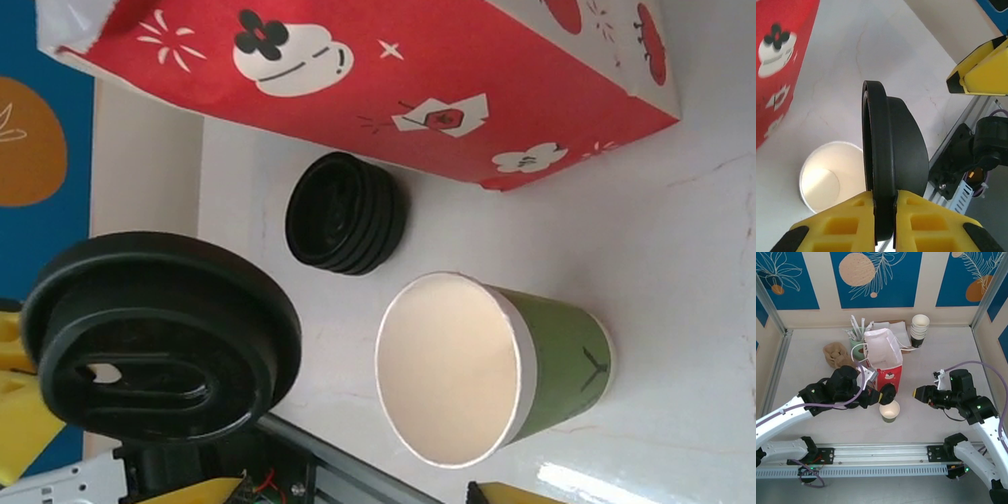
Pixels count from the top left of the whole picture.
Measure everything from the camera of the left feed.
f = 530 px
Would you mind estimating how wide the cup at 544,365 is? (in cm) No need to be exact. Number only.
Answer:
8
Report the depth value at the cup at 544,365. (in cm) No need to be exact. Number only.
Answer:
22
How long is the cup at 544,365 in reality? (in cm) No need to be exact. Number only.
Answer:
11
